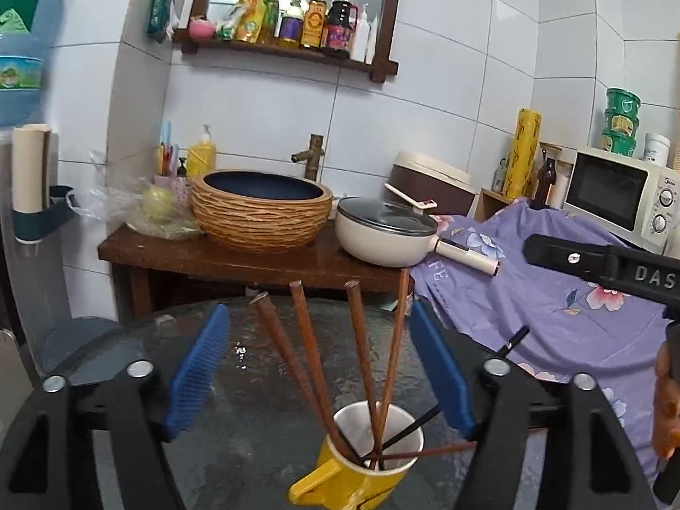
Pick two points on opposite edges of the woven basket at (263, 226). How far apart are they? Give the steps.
Physical span: about 34.3 cm
Opposite edges: (194, 212), (327, 219)
Span in the image = sqrt((327 - 194)^2 + (219 - 212)^2) = 133 px
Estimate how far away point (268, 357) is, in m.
0.455
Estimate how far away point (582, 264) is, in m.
0.127
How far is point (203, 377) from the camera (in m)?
0.090
